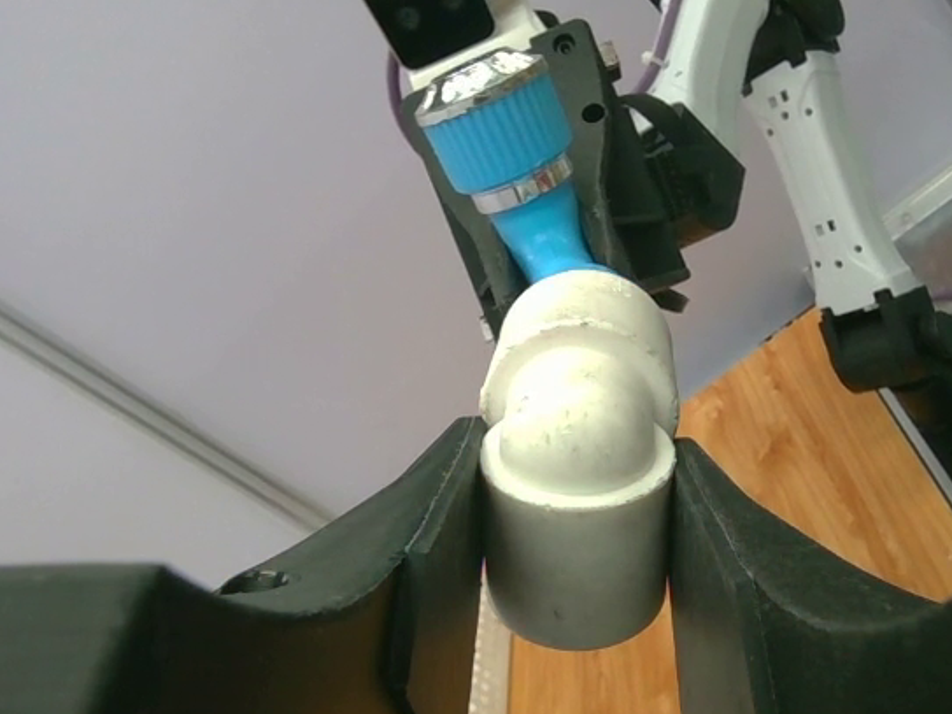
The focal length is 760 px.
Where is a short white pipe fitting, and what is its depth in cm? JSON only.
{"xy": [581, 404], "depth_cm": 11.9}
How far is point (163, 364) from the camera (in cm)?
93.6
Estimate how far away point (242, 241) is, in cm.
85.6
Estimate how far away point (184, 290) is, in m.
0.884
